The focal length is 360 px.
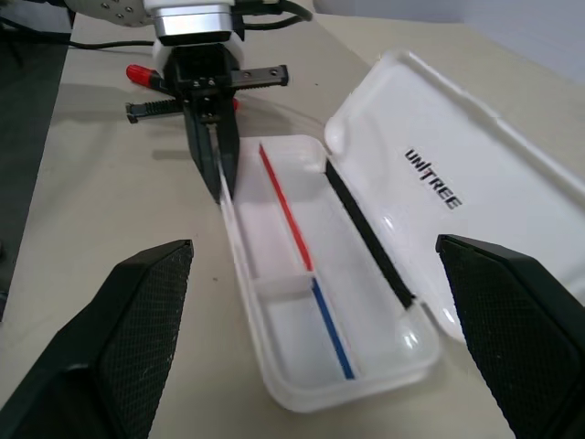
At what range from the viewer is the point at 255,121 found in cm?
33.6

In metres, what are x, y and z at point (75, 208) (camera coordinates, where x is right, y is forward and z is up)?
(-0.132, 0.222, 0.006)

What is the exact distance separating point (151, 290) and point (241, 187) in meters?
0.191

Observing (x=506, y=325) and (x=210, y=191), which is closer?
(x=506, y=325)

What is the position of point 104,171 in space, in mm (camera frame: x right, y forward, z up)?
(-127, 249, 33)

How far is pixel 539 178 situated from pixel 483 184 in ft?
0.090

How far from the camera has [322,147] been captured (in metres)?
0.296

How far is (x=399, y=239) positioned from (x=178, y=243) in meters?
0.172

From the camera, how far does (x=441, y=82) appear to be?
0.797 ft

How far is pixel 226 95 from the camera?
0.256 m

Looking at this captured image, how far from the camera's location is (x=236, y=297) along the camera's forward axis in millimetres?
187

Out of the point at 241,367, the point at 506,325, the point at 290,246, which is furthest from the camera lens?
the point at 290,246

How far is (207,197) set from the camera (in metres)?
0.242

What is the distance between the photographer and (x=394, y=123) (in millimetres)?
266

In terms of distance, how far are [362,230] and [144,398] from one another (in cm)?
19.7

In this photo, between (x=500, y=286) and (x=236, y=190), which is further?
(x=236, y=190)

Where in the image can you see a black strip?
(366, 240)

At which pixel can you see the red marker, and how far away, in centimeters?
(144,75), 33.6 centimeters

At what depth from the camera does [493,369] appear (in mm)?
75
